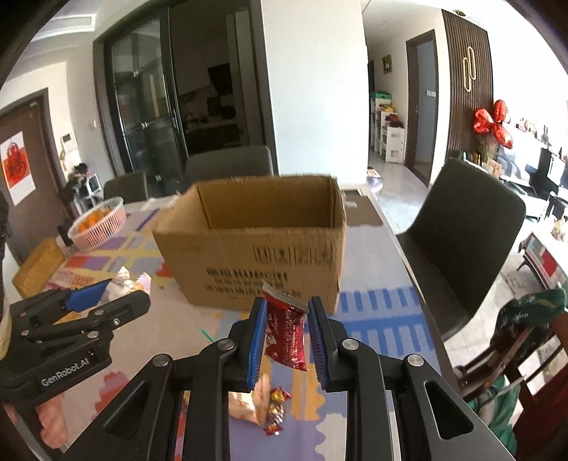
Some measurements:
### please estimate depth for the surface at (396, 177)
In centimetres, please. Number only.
260.9

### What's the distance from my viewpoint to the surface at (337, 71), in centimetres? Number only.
96.5

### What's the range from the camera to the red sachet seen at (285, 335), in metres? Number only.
0.123

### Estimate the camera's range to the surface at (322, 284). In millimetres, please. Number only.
249

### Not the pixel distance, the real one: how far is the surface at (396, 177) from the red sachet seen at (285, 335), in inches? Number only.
120.1

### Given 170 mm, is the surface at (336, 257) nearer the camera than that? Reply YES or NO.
NO

